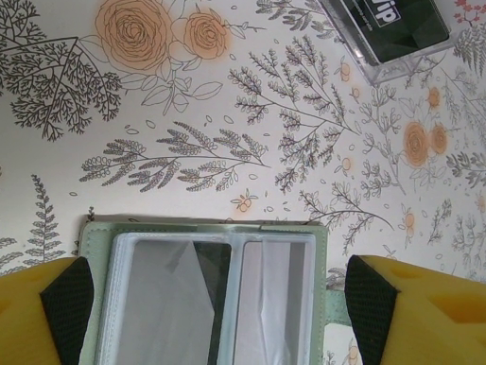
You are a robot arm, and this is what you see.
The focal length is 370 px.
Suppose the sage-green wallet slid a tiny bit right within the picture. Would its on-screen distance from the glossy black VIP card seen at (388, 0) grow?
no
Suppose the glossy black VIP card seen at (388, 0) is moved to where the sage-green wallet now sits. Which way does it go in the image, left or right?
left
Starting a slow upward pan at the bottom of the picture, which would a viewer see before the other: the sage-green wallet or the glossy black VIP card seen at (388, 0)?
the sage-green wallet
